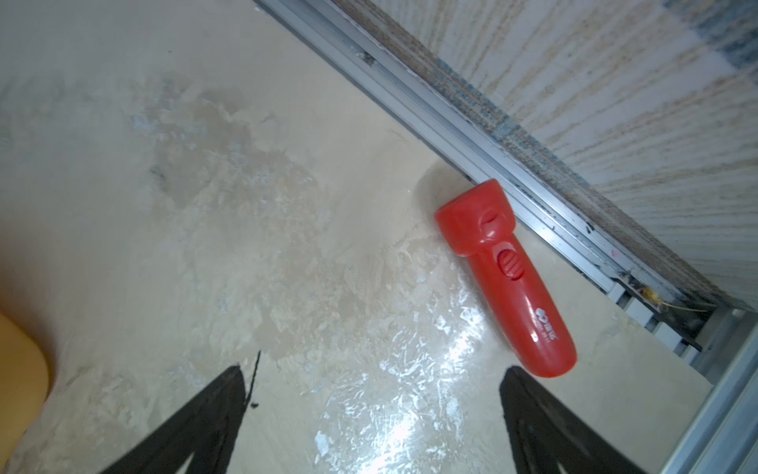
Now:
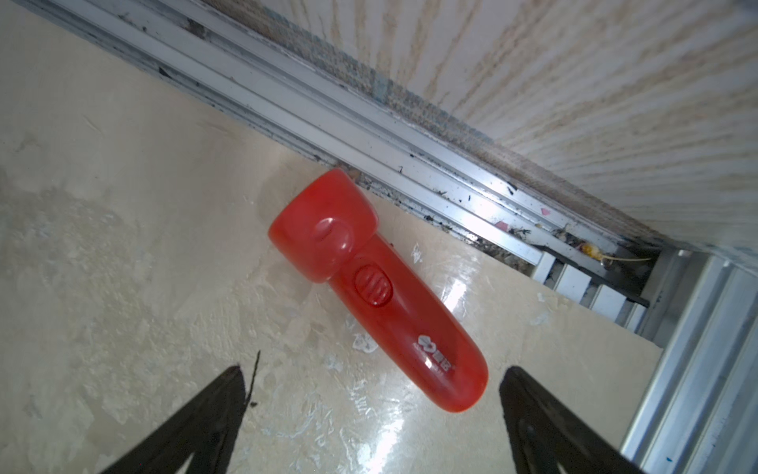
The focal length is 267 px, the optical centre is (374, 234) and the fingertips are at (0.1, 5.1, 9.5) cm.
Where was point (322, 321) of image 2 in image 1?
[440, 291]
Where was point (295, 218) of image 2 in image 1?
[465, 205]
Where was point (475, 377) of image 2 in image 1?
[566, 354]
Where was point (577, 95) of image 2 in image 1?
[683, 163]
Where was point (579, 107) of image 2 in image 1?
[682, 172]
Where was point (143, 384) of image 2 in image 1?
[302, 306]
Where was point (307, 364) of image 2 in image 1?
[423, 321]
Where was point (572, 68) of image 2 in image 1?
[686, 145]
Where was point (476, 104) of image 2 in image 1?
[590, 155]
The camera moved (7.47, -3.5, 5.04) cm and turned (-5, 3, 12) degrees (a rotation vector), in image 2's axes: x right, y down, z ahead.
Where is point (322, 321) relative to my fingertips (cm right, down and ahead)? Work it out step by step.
In image 1: (440, 291)
Lens distortion: small
Corrected for the turn = (440, 291) rotated by (5, -3, -12) degrees = (432, 254)
Parallax in x = 432 - 322 = 110 px
Pixels from centre = 432 - 374 = 58 px
Depth = (focal length · move right - pixels from centre · move ahead) / parallax = (267 · 7.47 - 58 · 5.04) / 110 = (1994.49 - 292.32) / 110 = 1702.17 / 110 = 15.5 cm
Right of the camera ≈ -3.0 cm
Down from the camera ≈ 4.7 cm
Offset = (right, down, depth) - fingertips = (-3.0, 4.7, 15.5) - (0.1, 5.1, 9.5) = (-3.1, -0.4, 6.0) cm
Is that point where the fingertips would close? no
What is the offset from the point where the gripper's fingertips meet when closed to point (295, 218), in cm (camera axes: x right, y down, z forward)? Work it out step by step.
In image 1: (465, 205)
Lens distortion: small
Corrected for the turn = (465, 205) rotated by (5, -3, -12) degrees = (441, 165)
Parallax in x = 441 - 295 = 146 px
Pixels from centre = 441 - 374 = 67 px
Depth = (focal length · move right - pixels from centre · move ahead) / parallax = (267 · 7.47 - 67 · 5.04) / 146 = (1994.49 - 337.68) / 146 = 1656.81 / 146 = 11.3 cm
Right of the camera = (x - centre x) · depth / focal length = (295 - 374) · 11.3 / 267 = -3.3 cm
Down from the camera = (y - centre y) · depth / focal length = (218 - 234) · 11.3 / 267 = -0.7 cm
Offset = (right, down, depth) - fingertips = (-3.3, -0.7, 11.3) - (0.1, 5.1, 9.5) = (-3.4, -5.8, 1.8) cm
Is that point where the fingertips would close? no
